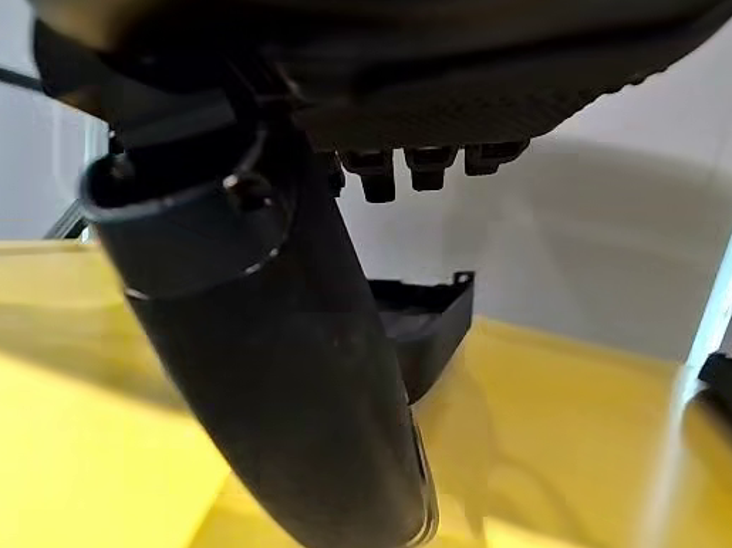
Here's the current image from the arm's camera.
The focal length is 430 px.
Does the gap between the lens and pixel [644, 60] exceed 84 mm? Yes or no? no
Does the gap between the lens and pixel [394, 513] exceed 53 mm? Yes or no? yes
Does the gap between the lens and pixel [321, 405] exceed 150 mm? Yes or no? no
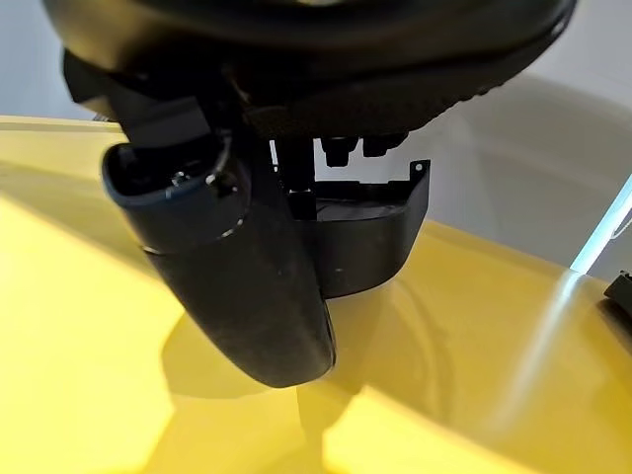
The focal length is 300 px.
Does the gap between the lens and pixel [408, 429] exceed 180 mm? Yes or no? no
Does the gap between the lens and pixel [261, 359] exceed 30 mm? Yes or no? yes
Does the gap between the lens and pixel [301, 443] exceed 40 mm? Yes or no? yes
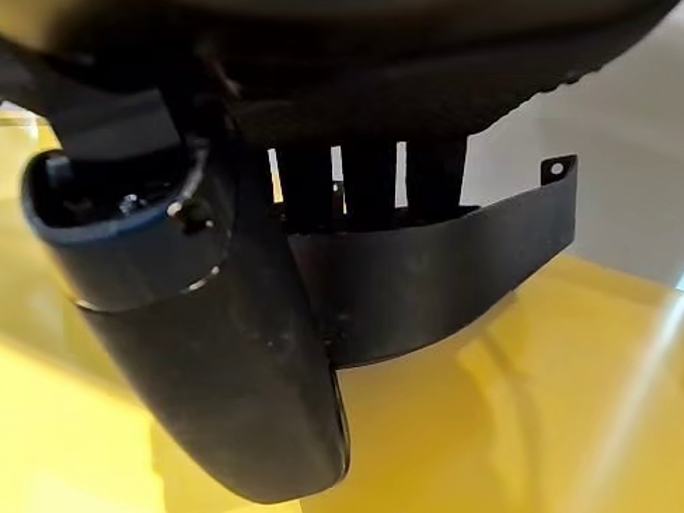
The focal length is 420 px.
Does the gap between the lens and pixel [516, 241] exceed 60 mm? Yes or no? yes
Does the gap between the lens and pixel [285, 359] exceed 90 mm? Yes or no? no
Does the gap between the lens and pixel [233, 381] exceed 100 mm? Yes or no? no
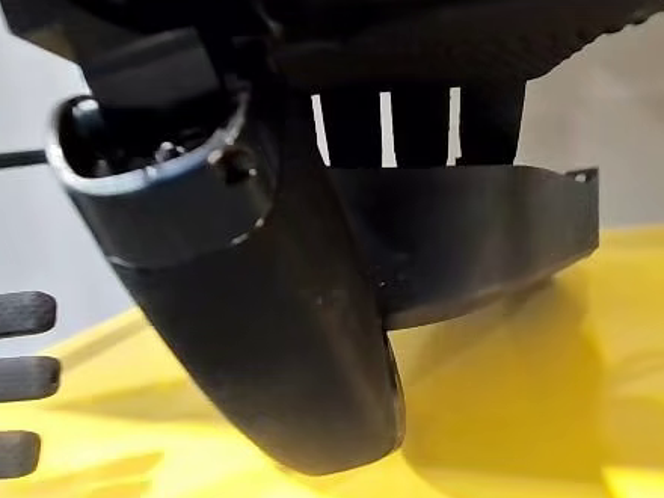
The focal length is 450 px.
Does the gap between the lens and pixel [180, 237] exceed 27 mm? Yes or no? yes
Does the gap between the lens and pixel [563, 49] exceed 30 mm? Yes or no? yes
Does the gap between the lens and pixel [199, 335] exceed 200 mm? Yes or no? no
